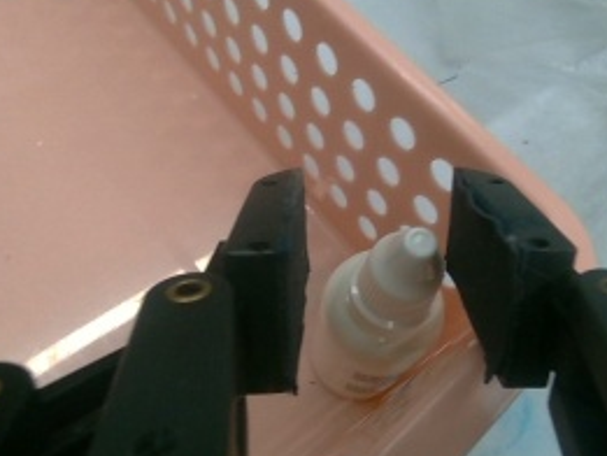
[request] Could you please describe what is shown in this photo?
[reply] A small white bottle with a pointed cap stands in a pink plastic bin whose side has rows of round holes. Two black gripper fingers are positioned on either side of the bottle. Beyond the bin there is a pale, whitish surface.
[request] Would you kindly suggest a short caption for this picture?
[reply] Gripper around a small bottle in a pink bin
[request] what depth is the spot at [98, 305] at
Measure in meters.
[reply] 0.168
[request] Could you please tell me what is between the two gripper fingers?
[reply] A small white bottle with a pointed cap is between the gripper fingers.
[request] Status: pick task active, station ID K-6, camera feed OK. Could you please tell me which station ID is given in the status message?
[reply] The station ID given is K-6.
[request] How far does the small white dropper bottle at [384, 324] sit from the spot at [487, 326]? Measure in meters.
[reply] 0.029
